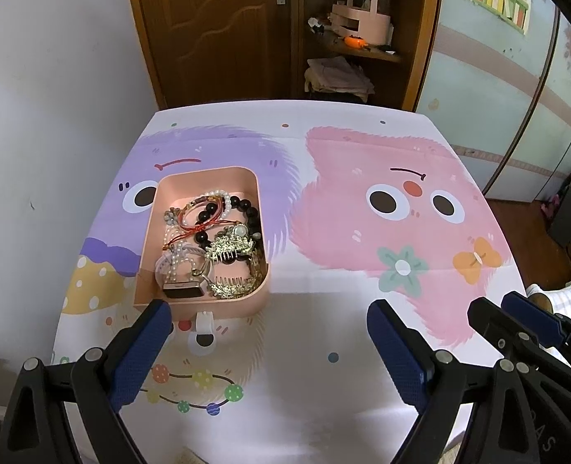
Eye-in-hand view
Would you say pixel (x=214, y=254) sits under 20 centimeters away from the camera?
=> no
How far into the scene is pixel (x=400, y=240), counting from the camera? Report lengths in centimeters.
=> About 30.5 centimeters from the camera.
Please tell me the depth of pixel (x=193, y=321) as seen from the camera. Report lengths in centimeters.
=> That's 23.8 centimeters.
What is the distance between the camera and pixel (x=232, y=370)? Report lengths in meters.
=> Maybe 0.211 meters.
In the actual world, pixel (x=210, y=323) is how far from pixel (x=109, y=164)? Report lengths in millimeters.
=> approx 1064 millimeters
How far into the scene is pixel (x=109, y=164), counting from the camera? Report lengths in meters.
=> Somewhere near 0.905 meters.
